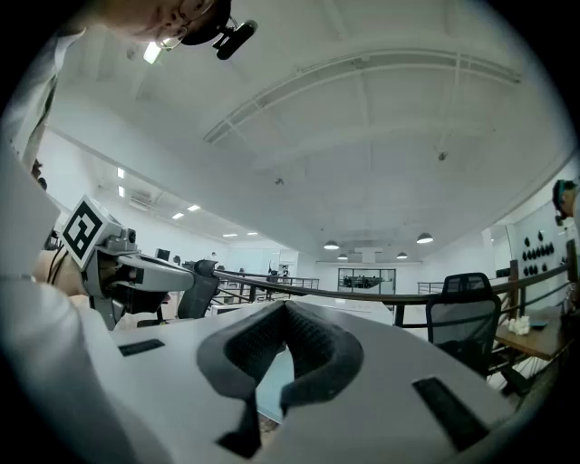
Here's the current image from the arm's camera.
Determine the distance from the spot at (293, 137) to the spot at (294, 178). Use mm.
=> 1150 mm
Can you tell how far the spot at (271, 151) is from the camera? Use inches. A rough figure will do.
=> 104 in
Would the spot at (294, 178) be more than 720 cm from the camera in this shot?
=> No
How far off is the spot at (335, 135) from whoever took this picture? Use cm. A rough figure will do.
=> 216 cm
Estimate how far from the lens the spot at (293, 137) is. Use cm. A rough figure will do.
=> 232 cm
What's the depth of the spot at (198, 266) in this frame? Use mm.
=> 1258 mm
